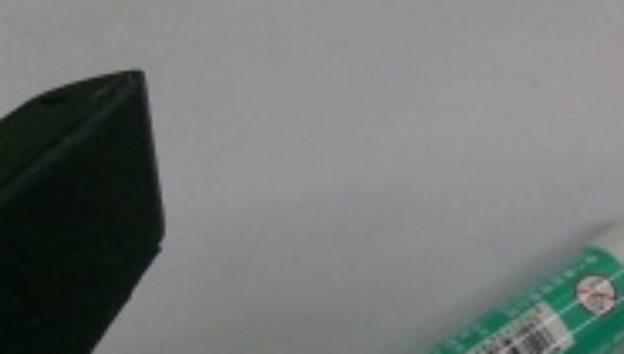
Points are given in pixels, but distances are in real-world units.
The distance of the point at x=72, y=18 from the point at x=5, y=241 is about 185 mm.
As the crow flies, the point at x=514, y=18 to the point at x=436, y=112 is 53 mm.
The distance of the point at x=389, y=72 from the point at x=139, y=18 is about 80 mm.
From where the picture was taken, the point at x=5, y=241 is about 70 mm away.
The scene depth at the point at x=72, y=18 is 240 mm.
